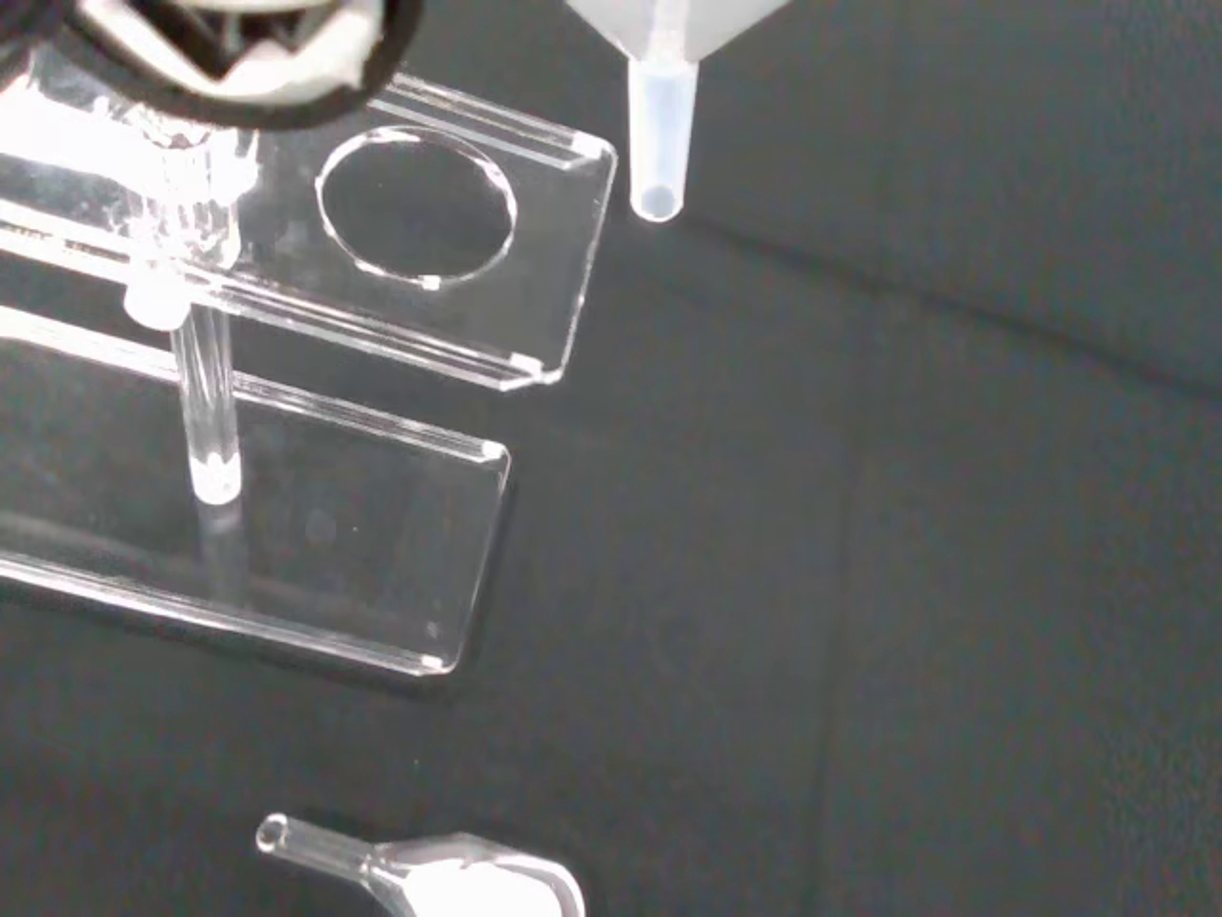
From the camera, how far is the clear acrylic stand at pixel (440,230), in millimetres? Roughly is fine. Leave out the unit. 273
